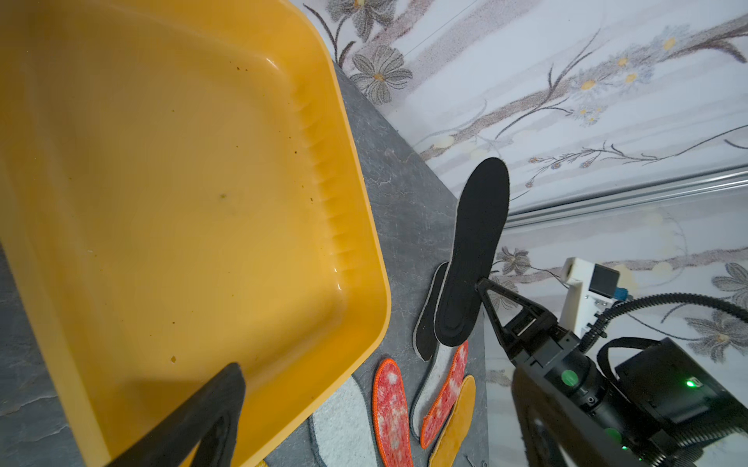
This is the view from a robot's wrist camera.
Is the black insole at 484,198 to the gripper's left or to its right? Right
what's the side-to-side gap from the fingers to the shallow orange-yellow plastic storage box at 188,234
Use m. Left by 0.161 m
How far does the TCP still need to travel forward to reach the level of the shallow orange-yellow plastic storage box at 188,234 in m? About 0.132 m
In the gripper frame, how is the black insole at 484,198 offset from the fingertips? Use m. Right by 0.129 m / down by 0.024 m / forward by 0.243 m
